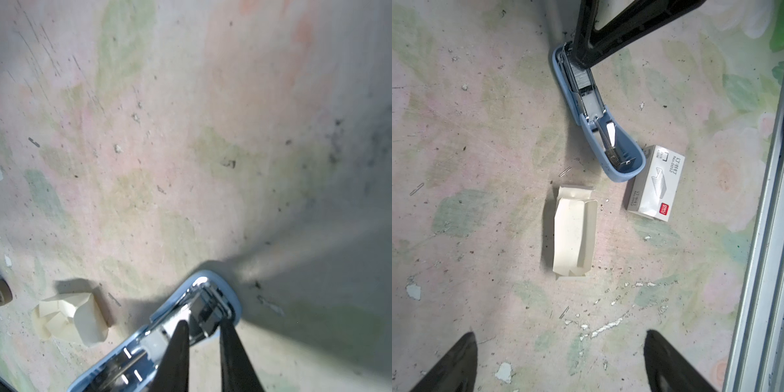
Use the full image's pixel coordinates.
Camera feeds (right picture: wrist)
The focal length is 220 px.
Along the gripper's pointing direction, the cream cardboard tray located at x=573, y=233 lies ahead of the fingertips by 0.098 m.
In this image, the cream cardboard tray located at x=573, y=233 sits on the gripper's right.
Along where the gripper points, the separation between its tips and the metal rail located at x=780, y=237 is 0.136 m.
Seen from the wrist camera, the white staple box located at x=654, y=183 sits off the gripper axis vertically, at 0.027 m up.
The approach-axis offset between the TCP and the white staple box located at x=654, y=183 is 0.110 m.
